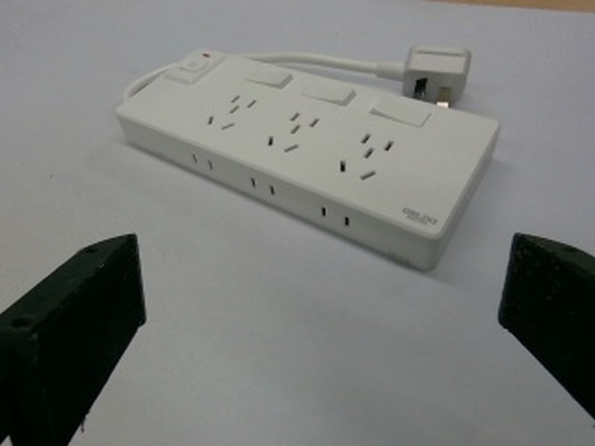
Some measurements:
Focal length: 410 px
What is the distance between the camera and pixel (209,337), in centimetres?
17.4 centimetres

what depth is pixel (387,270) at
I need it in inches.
7.3 inches

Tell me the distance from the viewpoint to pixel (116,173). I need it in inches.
9.9 inches

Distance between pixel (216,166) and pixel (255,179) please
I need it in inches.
1.1 inches

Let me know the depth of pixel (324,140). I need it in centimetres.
21.1 centimetres

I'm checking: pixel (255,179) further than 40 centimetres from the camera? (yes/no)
no

